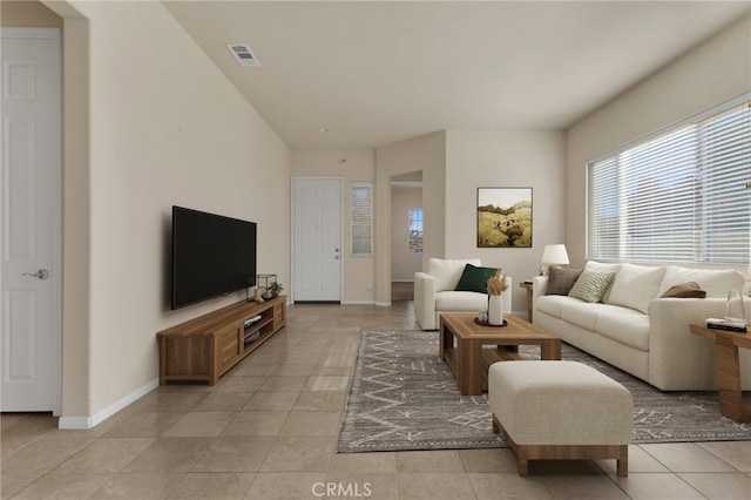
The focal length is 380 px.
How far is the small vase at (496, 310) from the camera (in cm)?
298.8
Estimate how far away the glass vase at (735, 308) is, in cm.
237.9
